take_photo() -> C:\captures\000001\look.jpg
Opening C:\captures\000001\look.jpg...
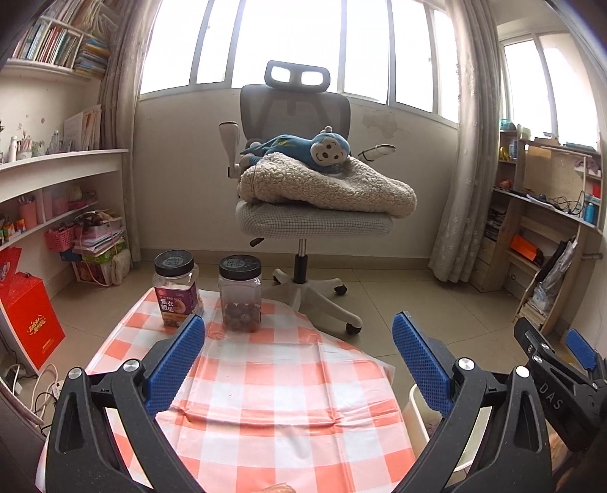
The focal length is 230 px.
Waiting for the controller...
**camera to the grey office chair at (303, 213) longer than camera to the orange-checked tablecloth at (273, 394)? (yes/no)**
yes

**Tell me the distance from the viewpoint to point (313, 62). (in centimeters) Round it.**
Point (313, 62) has a depth from the camera of 107 centimetres.

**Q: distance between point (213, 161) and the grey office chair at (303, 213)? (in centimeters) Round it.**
The direct distance between point (213, 161) and the grey office chair at (303, 213) works out to 88 centimetres.

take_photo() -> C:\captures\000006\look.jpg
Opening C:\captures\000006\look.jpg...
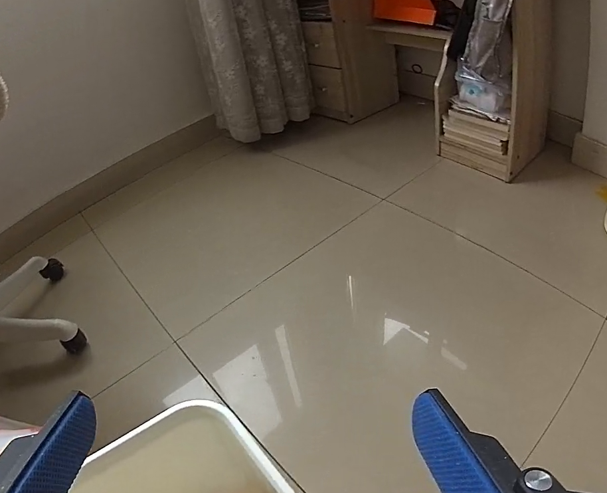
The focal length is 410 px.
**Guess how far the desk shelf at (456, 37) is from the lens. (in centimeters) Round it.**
Looking through the camera, the desk shelf at (456, 37) is about 91 centimetres away.

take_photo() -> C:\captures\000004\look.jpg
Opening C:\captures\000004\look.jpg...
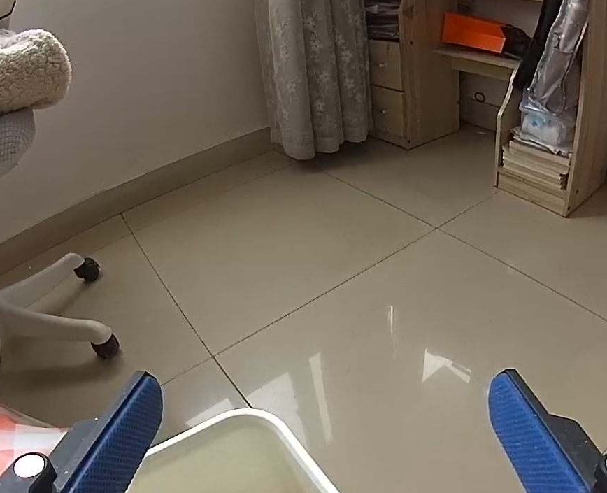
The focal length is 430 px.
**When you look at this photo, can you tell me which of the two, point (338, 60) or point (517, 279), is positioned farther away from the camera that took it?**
Measured from the camera, the farther of point (338, 60) and point (517, 279) is point (338, 60).

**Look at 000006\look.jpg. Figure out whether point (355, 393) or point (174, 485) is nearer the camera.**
Of point (174, 485) and point (355, 393), the one in front from the camera's view is point (174, 485).

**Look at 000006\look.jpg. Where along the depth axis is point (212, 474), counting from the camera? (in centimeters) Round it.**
Point (212, 474) sits 36 centimetres from the camera.

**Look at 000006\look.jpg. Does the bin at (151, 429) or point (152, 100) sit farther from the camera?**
Between the bin at (151, 429) and point (152, 100), the more distant from the lens is point (152, 100).

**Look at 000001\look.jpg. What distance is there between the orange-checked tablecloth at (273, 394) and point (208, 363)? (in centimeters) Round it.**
From the orange-checked tablecloth at (273, 394) to point (208, 363) it is 15 centimetres.

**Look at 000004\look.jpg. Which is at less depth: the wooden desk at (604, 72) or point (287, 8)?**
Comparing the wooden desk at (604, 72) with point (287, 8), the nearer to the camera is the wooden desk at (604, 72).

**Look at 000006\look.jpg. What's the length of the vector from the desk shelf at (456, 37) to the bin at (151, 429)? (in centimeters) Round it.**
The desk shelf at (456, 37) and the bin at (151, 429) sit about 107 centimetres from each other.

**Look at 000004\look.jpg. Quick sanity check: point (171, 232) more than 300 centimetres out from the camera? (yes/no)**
no

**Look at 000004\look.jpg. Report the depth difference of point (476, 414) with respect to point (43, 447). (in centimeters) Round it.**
Relative to the camera, point (476, 414) is deeper than point (43, 447) by 23 centimetres.

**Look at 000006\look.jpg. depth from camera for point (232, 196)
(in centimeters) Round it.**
Measured from the camera, point (232, 196) is 112 centimetres away.

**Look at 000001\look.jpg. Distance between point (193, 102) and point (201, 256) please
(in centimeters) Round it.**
Measured in 3D, the distance from point (193, 102) to point (201, 256) is 95 centimetres.

